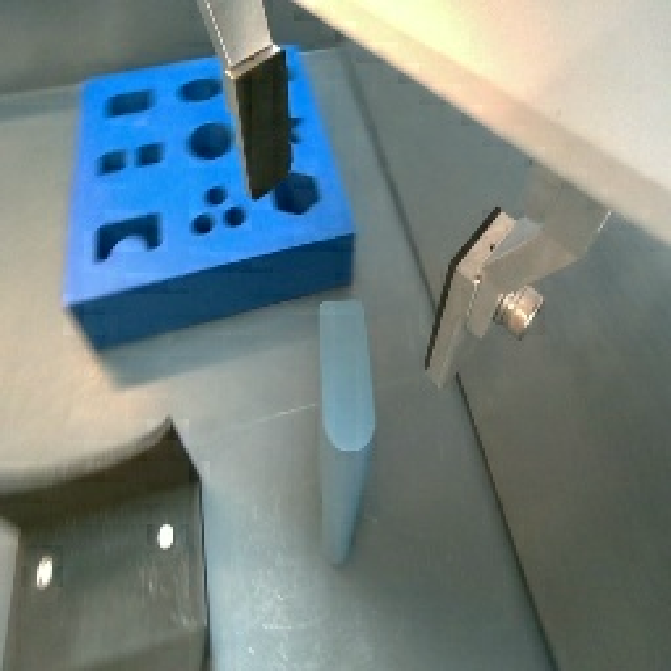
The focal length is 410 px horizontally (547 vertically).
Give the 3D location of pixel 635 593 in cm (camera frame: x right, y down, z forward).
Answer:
(17.0, 10.7, 22.3)

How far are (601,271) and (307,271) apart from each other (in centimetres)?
21.4

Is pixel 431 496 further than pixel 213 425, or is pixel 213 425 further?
pixel 213 425

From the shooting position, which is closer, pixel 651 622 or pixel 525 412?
pixel 651 622

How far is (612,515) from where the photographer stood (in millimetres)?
237

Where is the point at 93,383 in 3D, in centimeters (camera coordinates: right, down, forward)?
(-18.9, 2.9, 32.8)

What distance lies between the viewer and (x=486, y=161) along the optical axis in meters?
0.345

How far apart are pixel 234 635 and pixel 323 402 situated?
16.6 centimetres

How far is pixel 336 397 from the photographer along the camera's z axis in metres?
0.159

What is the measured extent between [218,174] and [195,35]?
0.232 metres

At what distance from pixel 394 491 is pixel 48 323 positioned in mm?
310

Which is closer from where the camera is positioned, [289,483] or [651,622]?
[651,622]

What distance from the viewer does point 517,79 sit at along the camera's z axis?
0.068 meters

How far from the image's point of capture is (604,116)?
0.062 m

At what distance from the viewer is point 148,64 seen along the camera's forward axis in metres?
0.506

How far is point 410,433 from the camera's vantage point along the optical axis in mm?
315

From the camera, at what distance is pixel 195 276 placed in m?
0.318

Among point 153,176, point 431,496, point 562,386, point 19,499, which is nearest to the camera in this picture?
point 19,499

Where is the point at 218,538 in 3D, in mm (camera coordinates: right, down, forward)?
(-75, 105, 279)

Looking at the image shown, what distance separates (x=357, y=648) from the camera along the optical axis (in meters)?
0.253

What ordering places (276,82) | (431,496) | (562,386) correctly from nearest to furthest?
(276,82), (562,386), (431,496)

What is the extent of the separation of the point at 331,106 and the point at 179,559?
0.403 meters

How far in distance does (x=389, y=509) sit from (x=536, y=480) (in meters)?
0.099
